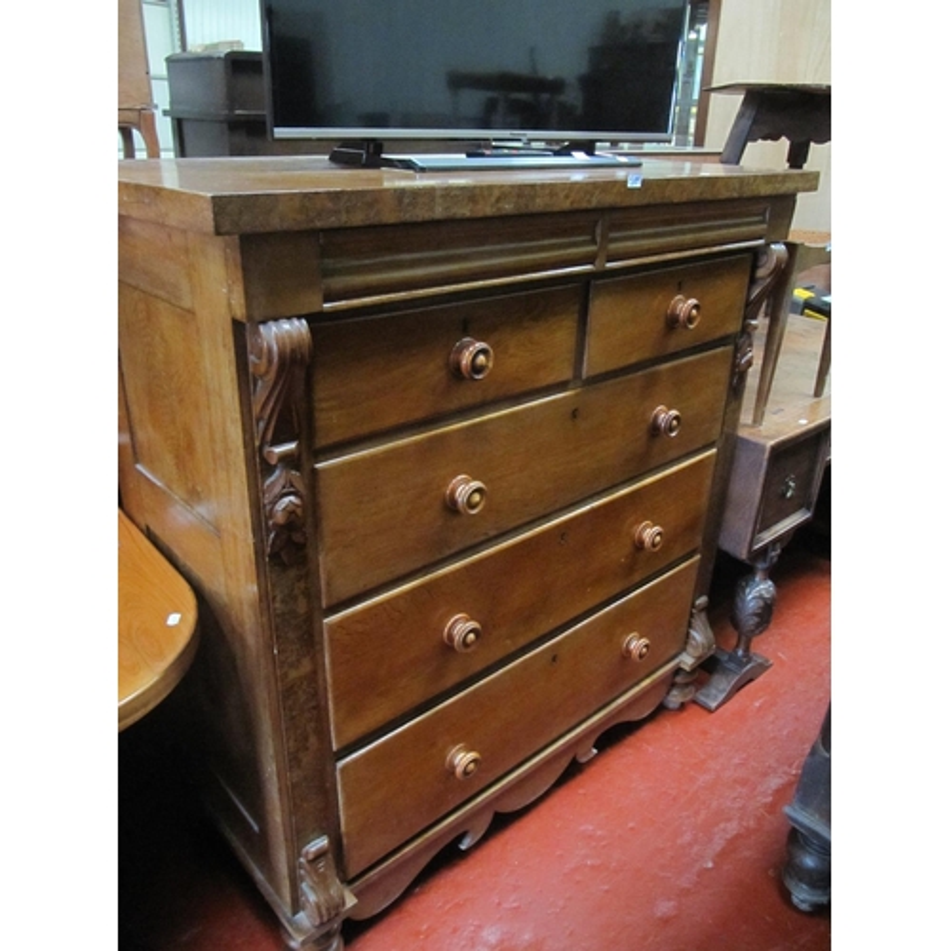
the chest of drawers at <426, 478> breadth: 1.31 m
the side table at <771, 497> range from camera: 2.59 m
length of the tv stand at <478, 158>: 0.52 m
